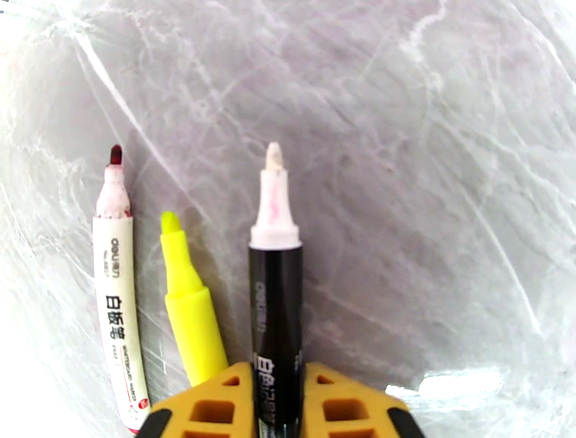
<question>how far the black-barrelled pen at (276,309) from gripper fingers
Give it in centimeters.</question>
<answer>approximately 3 centimeters</answer>
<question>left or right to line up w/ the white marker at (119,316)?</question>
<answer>left</answer>
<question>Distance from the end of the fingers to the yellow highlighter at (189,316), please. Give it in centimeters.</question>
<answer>approximately 4 centimeters</answer>
